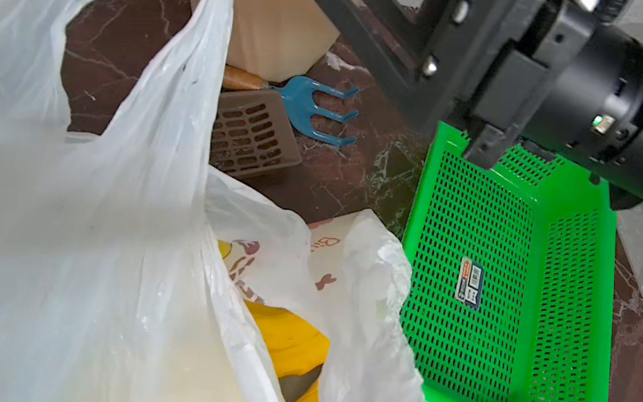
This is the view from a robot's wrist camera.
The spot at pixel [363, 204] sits 21 in from the camera.
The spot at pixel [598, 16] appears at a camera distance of 6 in.
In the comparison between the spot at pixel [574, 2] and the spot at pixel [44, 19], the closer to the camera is the spot at pixel [574, 2].
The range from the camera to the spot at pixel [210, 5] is 7 in.
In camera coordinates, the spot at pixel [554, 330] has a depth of 21 in.
